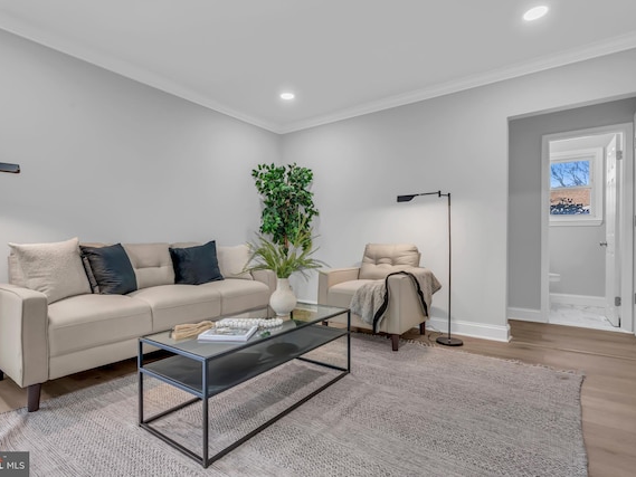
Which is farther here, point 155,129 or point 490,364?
point 155,129

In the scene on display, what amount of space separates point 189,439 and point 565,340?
3482 millimetres

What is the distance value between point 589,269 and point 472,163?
3024mm

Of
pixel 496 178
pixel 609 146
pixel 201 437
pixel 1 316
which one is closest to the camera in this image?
pixel 201 437

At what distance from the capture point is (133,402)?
6.91ft

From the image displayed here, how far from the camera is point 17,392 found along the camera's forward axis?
2233mm

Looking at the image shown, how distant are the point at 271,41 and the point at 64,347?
266 cm

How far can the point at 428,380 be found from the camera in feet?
8.14

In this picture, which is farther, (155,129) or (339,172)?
(339,172)

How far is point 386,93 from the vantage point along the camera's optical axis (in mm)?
4027

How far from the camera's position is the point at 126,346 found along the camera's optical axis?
2.42 meters

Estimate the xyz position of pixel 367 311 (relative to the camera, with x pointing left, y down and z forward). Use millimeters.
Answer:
(-426, 632, 3162)

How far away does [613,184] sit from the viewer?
4111 mm

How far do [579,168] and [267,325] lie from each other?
5.64 metres

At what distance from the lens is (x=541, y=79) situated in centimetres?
334

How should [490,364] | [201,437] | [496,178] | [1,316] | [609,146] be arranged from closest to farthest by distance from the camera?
1. [201,437]
2. [1,316]
3. [490,364]
4. [496,178]
5. [609,146]

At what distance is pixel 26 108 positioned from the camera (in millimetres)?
2722

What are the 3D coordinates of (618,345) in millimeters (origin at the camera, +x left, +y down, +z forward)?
(-2719, 971, 3340)

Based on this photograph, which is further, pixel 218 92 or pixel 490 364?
pixel 218 92

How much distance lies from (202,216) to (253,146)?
1242 mm

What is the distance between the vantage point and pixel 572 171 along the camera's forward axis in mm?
5546

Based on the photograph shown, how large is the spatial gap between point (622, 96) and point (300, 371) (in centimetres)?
344

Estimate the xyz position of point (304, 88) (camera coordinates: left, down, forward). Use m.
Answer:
(0.15, -1.61, 3.88)
